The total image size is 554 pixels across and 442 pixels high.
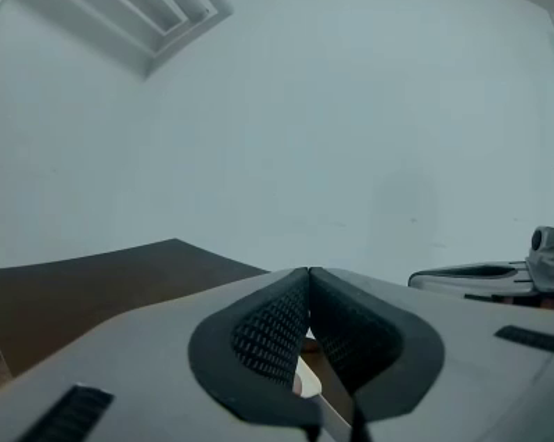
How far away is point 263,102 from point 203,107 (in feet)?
1.108

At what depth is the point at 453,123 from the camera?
62.7 cm

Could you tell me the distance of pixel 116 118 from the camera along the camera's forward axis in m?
1.055

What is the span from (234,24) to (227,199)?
1.008 m

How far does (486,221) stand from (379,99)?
70.8cm

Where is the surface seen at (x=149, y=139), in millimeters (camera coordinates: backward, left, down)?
(-1092, 758, -433)

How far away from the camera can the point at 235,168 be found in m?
0.935

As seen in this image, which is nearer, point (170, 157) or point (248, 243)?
point (248, 243)

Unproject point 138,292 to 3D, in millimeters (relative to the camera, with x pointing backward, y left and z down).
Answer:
(-567, 390, 216)

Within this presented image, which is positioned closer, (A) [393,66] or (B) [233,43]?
(A) [393,66]

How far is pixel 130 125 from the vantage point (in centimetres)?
114.7

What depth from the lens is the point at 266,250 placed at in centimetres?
92.7

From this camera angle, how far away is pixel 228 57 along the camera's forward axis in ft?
2.949

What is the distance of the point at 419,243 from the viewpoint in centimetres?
73.6

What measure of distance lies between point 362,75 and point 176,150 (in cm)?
100.0

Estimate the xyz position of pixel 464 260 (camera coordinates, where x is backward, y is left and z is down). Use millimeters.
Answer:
(-690, -753, 210)

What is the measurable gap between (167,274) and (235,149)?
23.00 inches

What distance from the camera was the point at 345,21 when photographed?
2.269 ft

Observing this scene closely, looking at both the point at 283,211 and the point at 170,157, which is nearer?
the point at 283,211

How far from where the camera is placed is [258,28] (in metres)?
0.833

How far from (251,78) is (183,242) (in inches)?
34.34
